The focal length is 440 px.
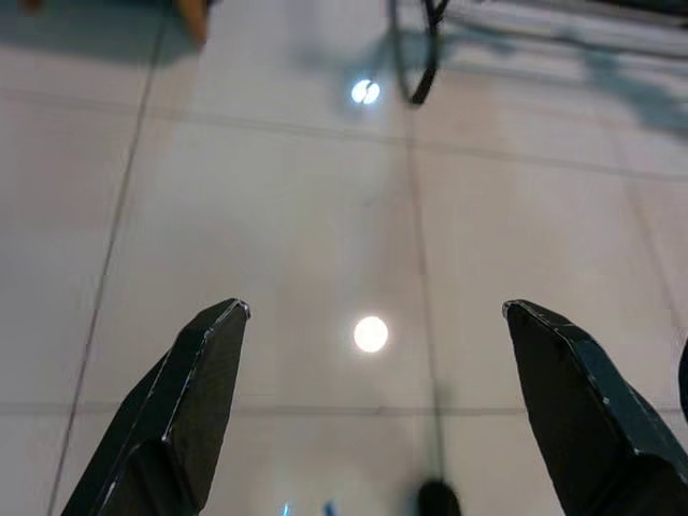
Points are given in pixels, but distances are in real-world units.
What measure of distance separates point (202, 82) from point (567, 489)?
0.982 metres

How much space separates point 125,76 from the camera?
0.882 m

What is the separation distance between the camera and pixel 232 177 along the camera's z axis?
820mm

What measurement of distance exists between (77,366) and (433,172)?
713 millimetres

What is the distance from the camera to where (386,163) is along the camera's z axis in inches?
35.41

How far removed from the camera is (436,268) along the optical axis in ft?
2.663

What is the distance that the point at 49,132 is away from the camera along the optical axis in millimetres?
809

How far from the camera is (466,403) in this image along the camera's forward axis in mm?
697

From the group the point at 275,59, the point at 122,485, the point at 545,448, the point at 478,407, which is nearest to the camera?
the point at 122,485

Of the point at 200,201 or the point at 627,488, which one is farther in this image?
the point at 200,201

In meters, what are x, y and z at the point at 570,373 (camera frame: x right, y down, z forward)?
(0.042, 0.022, 0.082)

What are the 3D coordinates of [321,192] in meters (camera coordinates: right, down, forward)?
(-0.047, -0.120, 0.842)

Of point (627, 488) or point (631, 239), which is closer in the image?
point (627, 488)

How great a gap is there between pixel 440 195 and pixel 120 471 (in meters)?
0.867

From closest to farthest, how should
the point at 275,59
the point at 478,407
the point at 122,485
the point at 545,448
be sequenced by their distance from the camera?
the point at 122,485
the point at 545,448
the point at 478,407
the point at 275,59

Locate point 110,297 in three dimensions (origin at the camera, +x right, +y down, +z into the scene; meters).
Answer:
(-0.365, 0.064, 0.676)

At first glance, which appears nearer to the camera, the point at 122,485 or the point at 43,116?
the point at 122,485

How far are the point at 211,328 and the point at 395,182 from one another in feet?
2.685

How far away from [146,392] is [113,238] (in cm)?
74.8

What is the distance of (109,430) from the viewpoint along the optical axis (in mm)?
70

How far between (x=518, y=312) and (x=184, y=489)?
0.082 meters

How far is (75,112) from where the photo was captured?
2.730 ft

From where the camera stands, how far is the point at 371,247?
81.0cm
